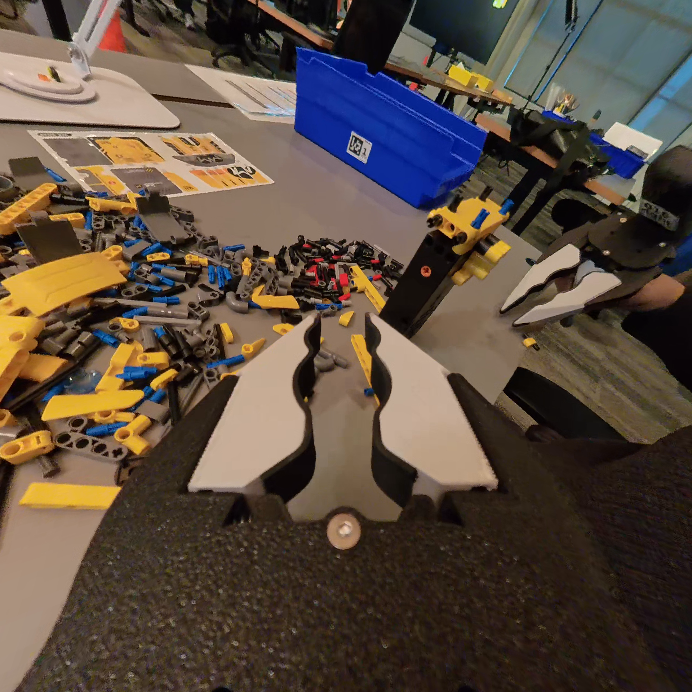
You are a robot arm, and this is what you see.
Prompt: Could you tell me how far apart the surface at [535, 314] and the surface at [635, 604] really are? (Unit: mm)
Response: Approx. 239 mm

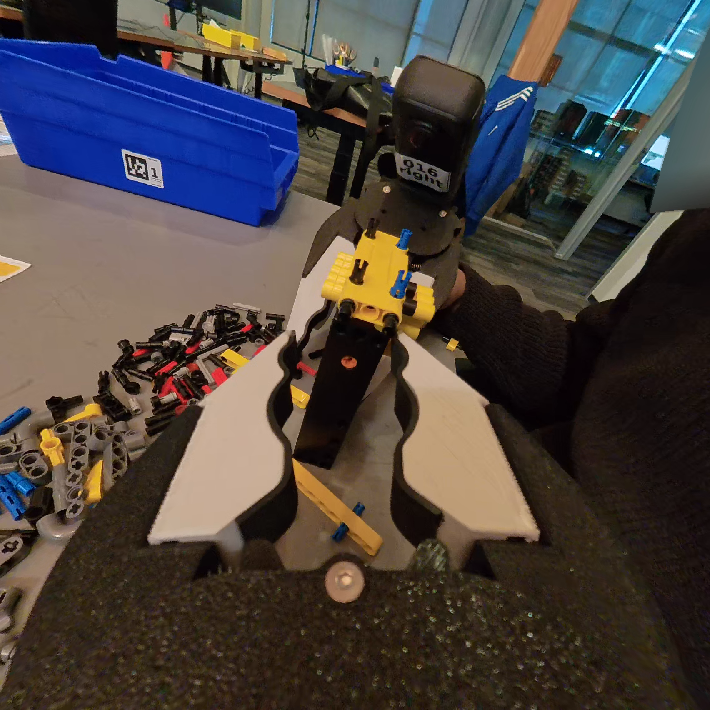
Prompt: Could you tell me how far apart the surface at [379, 481] and the surface at [90, 253] really are? (Unit: mm)
Response: Approx. 309 mm

